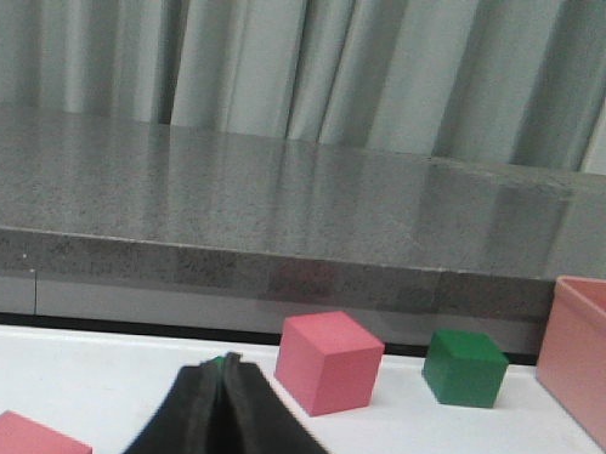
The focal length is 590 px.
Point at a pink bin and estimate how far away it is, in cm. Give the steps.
Position in the image: (572, 358)
Edges: (571, 277), (571, 414)
Span in pixels = 414 - 277 = 137 px
True span ≈ 12.3 cm
Depth = focal length * true span / span in pixels = 590 * 12.3 / 137 = 53.0 cm
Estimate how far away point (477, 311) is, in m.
0.575
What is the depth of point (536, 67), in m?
1.124
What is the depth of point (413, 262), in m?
0.566
